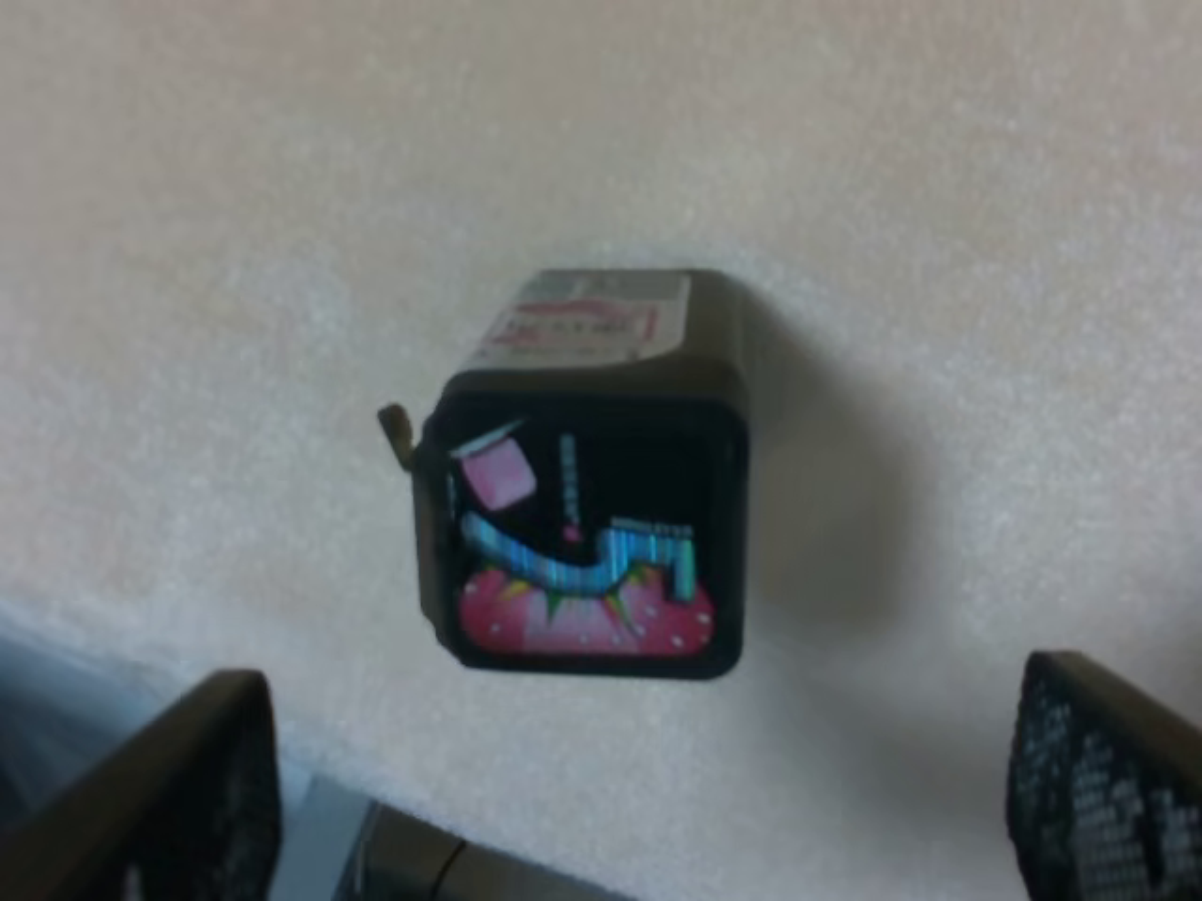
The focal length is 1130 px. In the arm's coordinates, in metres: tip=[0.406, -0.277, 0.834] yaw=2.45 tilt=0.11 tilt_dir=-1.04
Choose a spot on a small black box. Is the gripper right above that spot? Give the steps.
Small black box: pixel (581, 547)
Where the gripper would land: (656, 609)
Gap right in the image ≈ -0.010 m
Gap up in the image ≈ 0.009 m
Image right, in the arm's axes = (cos(yaw), sin(yaw)) = (cos(2.45), sin(2.45)) = (-0.770, 0.638)
Image up, in the arm's axes = (-sin(yaw), cos(yaw)) = (-0.638, -0.770)
Move = gap right × image right + gap up × image up = -0.010 × (-0.770, 0.638) + 0.009 × (-0.638, -0.770) = (0.002, -0.013) m
Target = tip + move = (0.406, -0.277) + (0.002, -0.013) = (0.408, -0.290) m
Distance to move = √(0.002² + (-0.013)²) = 0.013 m
Lined up (within 0.02 m)? 0.013 < 0.02, so yes
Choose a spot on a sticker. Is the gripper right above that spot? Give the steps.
Sticker: pixel (573, 320)
Where the gripper would land: (656, 609)
Gap right in the image ≈ -0.015 m
Gap up in the image ≈ 0.031 m
Image right, in the arm's axes = (cos(yaw), sin(yaw)) = (cos(2.45), sin(2.45)) = (-0.770, 0.638)
Image up, in the arm's axes = (-sin(yaw), cos(yaw)) = (-0.638, -0.770)
Move = gap right × image right + gap up × image up = -0.015 × (-0.770, 0.638) + 0.031 × (-0.638, -0.770) = (-0.008, -0.033) m
Target = tip + move = (0.406, -0.277) + (-0.008, -0.033) = (0.398, -0.310) m
Distance to move = √((-0.008)² + (-0.033)²) = 0.034 m
Lined up (within 0.02 m)? 0.034 ≥ 0.02, so no
